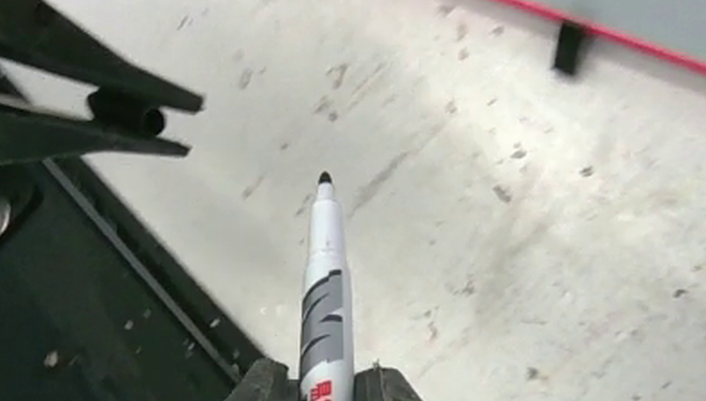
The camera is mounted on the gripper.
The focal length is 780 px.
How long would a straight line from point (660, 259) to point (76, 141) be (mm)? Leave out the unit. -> 282
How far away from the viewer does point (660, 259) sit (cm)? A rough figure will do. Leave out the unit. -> 39
